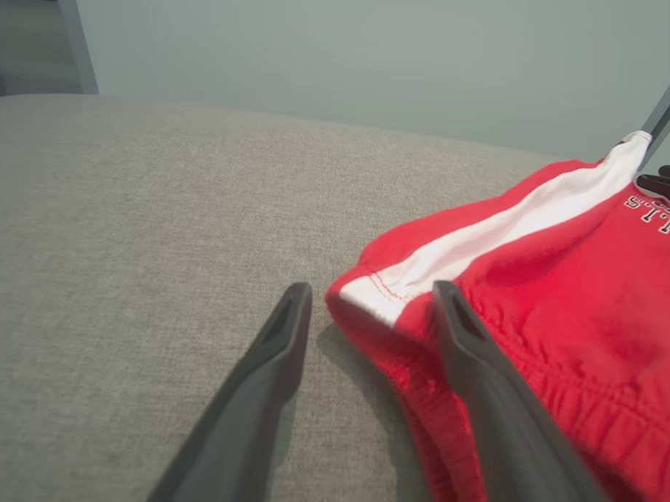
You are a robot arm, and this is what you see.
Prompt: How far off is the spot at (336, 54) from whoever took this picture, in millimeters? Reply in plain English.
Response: Measured from the camera, the spot at (336, 54) is 560 mm away.

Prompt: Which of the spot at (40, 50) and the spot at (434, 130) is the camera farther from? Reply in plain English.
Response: Measured from the camera, the farther of the spot at (40, 50) and the spot at (434, 130) is the spot at (40, 50).

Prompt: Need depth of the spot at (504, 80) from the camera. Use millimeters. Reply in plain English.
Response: From where the picture was taken, the spot at (504, 80) is about 566 mm away.

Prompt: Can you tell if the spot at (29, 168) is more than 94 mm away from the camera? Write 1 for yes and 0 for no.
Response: 1

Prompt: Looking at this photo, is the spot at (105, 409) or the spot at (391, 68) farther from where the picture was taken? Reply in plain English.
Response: Of the spot at (105, 409) and the spot at (391, 68), the one with the larger depth is the spot at (391, 68).

